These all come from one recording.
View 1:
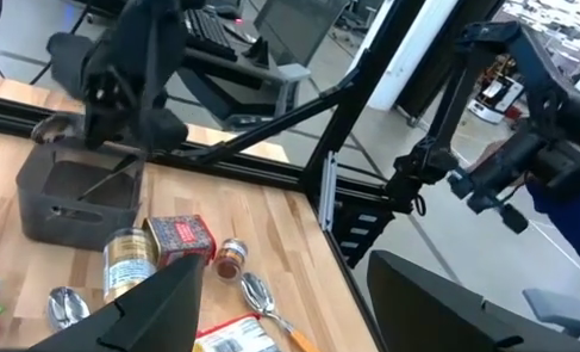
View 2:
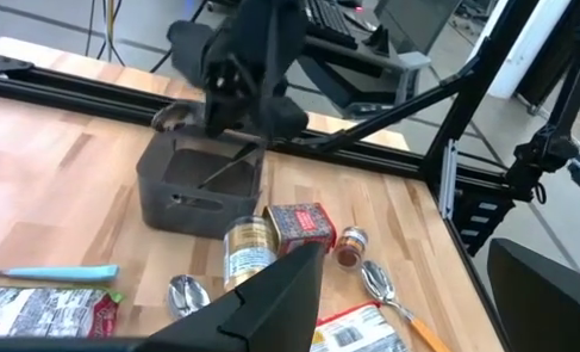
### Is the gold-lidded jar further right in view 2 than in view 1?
yes

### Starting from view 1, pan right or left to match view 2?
left

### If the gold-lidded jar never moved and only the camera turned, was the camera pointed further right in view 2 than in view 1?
no

